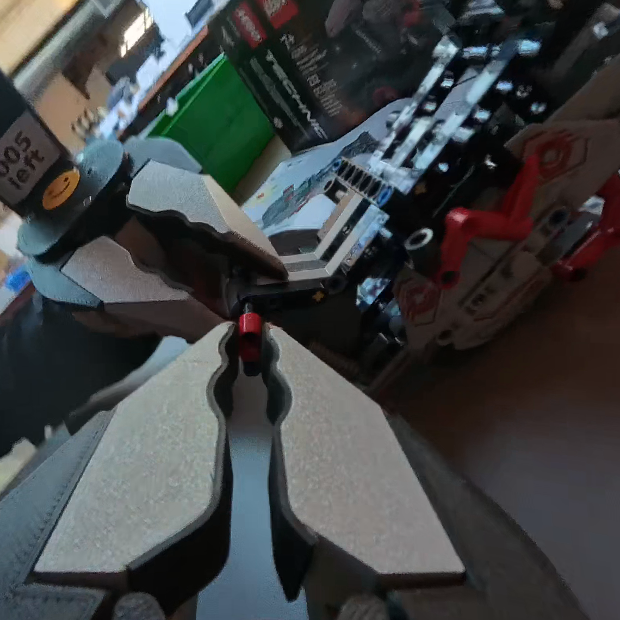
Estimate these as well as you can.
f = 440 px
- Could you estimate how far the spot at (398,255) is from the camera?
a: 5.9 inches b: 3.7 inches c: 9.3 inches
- a
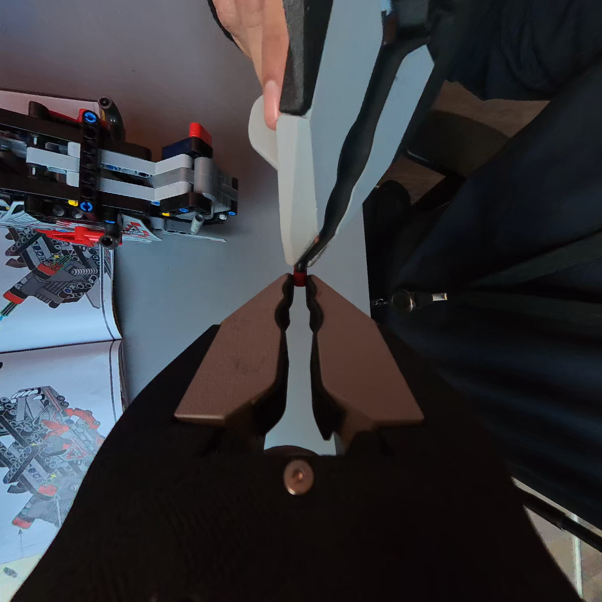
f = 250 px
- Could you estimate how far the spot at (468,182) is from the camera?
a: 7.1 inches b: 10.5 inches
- b
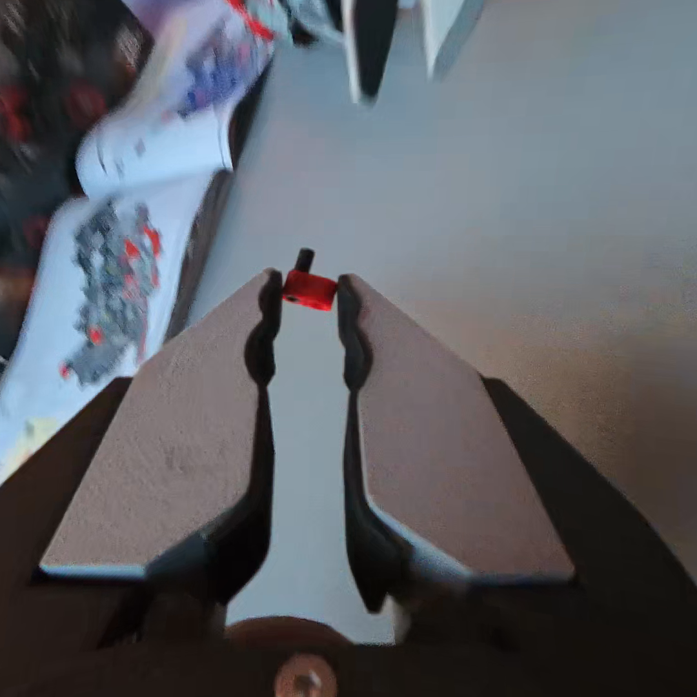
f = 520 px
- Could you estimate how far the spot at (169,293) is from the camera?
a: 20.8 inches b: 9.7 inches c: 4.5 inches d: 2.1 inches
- b
